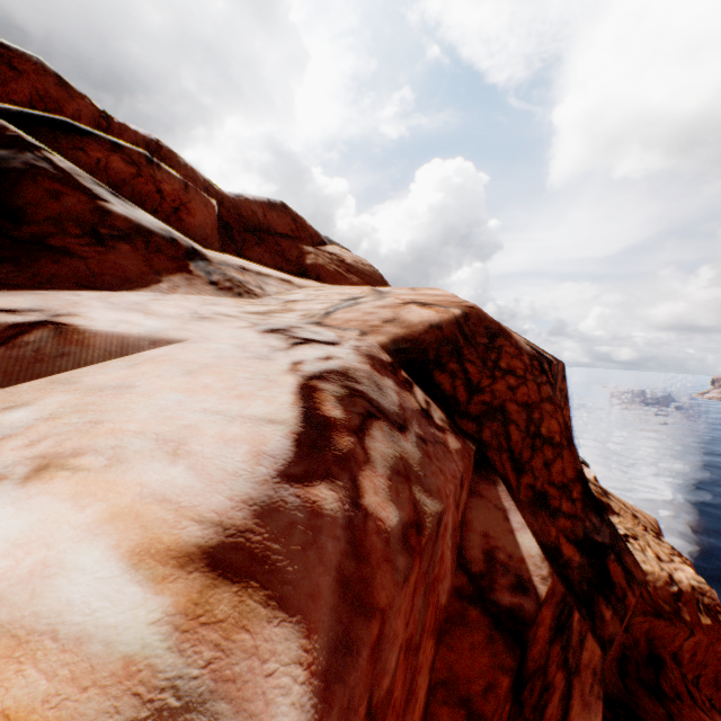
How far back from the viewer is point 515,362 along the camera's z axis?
6617 millimetres

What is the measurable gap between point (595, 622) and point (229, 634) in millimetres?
5138

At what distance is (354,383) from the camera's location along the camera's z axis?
3865mm

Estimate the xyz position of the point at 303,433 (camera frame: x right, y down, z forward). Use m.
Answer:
(-0.43, 0.55, 2.75)

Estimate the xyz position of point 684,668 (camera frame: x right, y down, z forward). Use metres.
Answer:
(8.63, 8.21, 9.60)

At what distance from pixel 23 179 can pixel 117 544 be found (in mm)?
8713

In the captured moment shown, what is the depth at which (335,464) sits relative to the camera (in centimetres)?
247

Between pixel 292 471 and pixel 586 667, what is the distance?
14.1ft

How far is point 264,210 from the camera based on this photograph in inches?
784

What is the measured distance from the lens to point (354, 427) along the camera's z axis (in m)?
3.00

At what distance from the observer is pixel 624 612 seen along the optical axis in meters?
4.95

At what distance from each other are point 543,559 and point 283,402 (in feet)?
10.4

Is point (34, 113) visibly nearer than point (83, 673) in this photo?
No

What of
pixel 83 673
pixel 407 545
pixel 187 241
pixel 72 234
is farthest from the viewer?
pixel 187 241

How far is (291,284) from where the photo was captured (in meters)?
9.93

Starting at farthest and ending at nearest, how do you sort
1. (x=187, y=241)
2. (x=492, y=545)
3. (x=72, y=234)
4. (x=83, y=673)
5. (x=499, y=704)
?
(x=187, y=241) → (x=72, y=234) → (x=492, y=545) → (x=499, y=704) → (x=83, y=673)

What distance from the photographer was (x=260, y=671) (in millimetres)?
1270

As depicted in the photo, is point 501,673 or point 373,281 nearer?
point 501,673

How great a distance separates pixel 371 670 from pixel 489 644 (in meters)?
2.05

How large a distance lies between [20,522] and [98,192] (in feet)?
29.1

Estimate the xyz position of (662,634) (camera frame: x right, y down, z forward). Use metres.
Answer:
(8.08, 7.32, 9.62)

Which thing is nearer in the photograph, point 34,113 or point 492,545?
point 492,545

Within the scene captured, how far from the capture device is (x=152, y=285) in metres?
7.03
